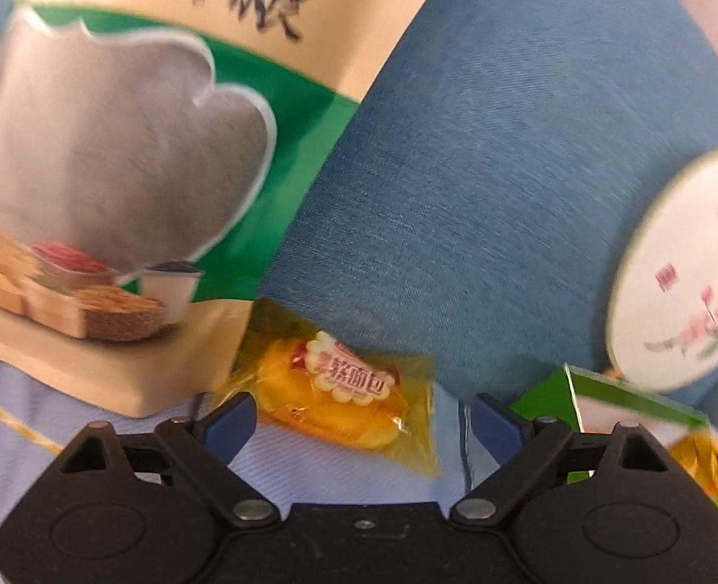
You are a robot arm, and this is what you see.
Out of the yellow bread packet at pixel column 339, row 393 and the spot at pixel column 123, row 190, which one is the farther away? yellow bread packet at pixel column 339, row 393
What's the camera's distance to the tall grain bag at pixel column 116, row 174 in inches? 3.7
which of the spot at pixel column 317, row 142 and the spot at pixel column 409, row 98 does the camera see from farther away spot at pixel column 409, row 98
